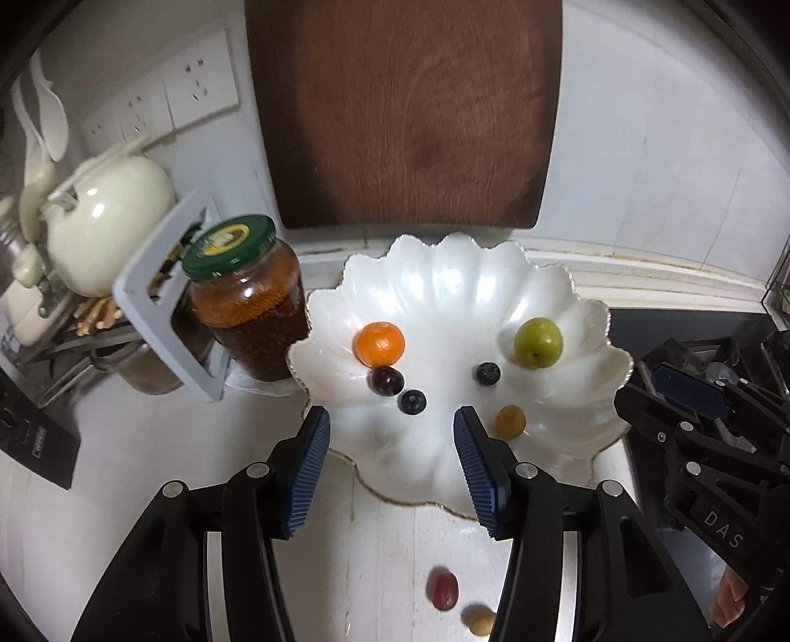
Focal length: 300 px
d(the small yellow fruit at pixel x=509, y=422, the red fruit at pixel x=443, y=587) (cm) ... 13.8
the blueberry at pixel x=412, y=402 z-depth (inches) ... 9.8
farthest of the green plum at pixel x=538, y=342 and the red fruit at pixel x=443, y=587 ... green plum
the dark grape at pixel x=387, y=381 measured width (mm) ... 31
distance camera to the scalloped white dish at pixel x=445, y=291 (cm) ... 33.4
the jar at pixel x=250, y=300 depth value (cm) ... 21.1
